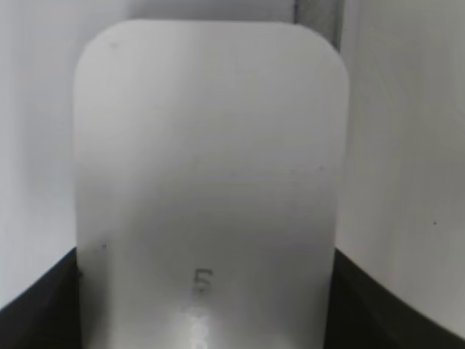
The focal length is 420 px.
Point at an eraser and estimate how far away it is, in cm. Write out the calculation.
Pixel: (207, 183)
Endpoints: (76, 212), (335, 212)
Size in pixels = 335 - 76 = 259 px
Real size: about 5.8 cm
Depth = focal length * real size / size in pixels = 420 * 5.8 / 259 = 9.4 cm
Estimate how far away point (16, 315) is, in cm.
8.2
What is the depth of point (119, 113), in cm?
9.3
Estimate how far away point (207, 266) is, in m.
0.10
